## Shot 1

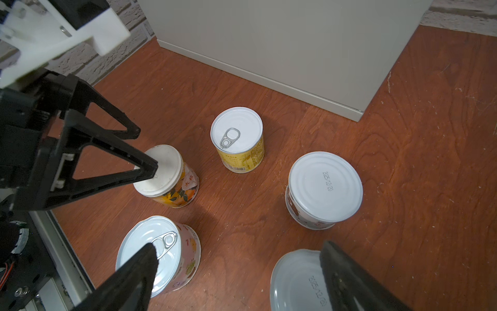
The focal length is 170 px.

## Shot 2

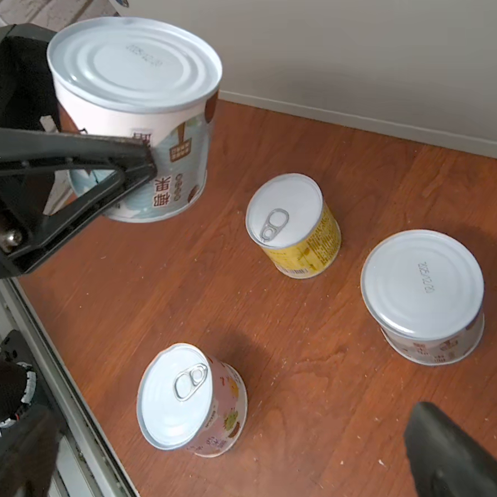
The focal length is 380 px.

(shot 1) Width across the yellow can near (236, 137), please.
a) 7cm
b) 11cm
a) 7cm
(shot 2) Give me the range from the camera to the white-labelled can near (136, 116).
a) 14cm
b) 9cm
a) 14cm
